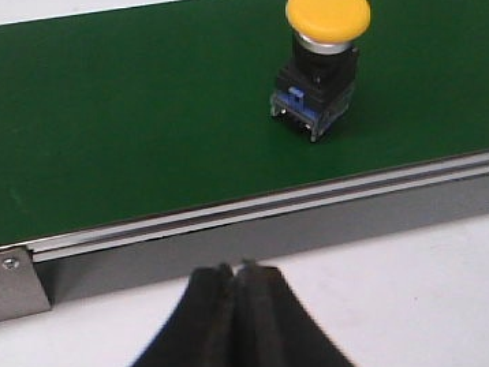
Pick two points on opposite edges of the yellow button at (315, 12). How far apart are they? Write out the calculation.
Real span ≈ 3.6 cm
Edges: (286, 12), (369, 12)
Span in pixels = 369 - 286 = 83 px
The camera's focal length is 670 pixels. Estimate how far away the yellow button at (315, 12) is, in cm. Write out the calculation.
Distance = focal length × real span / span in pixels = 670 × 3.6 / 83 = 29.1 cm
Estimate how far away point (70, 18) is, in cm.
40.1
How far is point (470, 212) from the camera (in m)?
0.410
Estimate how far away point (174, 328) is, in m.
0.095
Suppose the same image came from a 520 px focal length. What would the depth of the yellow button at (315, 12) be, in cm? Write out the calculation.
Distance = focal length × real span / span in pixels = 520 × 3.6 / 83 = 22.6 cm
